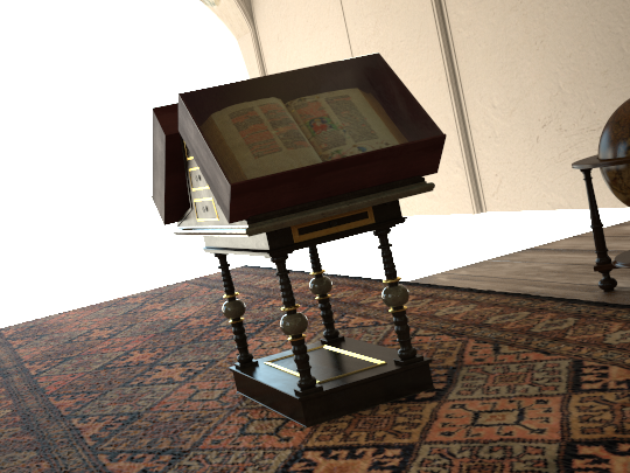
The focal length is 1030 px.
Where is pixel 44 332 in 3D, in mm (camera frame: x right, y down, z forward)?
(-3280, 1161, 12331)

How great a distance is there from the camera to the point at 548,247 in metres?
10.7

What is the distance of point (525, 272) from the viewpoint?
9412 millimetres

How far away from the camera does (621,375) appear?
17.9 ft

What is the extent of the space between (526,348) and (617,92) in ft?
21.3

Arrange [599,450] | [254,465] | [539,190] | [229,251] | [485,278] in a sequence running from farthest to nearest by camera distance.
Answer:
[539,190]
[485,278]
[229,251]
[254,465]
[599,450]

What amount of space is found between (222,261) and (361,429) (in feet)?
5.86

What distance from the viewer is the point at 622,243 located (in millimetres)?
9887

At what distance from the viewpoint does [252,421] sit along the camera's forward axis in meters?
6.08

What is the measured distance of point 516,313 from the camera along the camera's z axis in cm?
759

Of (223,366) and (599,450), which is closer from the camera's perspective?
(599,450)

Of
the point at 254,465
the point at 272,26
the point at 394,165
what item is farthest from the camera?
the point at 272,26

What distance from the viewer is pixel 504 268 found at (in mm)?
9923

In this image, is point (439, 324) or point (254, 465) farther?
point (439, 324)

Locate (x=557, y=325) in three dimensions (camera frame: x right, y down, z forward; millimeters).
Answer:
(1587, 587, 6942)

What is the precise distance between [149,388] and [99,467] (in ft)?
6.40

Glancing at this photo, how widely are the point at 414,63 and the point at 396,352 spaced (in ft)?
34.2

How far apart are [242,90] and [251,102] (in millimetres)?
113

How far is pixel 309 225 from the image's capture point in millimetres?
5680

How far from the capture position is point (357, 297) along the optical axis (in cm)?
988

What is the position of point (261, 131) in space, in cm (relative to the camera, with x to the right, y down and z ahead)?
(-29, -56, 556)

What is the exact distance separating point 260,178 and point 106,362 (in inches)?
176

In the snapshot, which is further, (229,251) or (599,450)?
(229,251)
